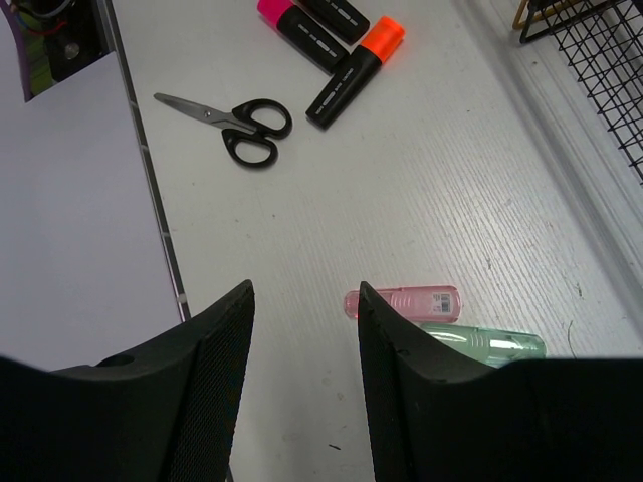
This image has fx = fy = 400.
<question>Euclidean distance, fingertips → the black rack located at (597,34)? Give it in centimetres. Just the number.</question>
<answer>31.3</answer>
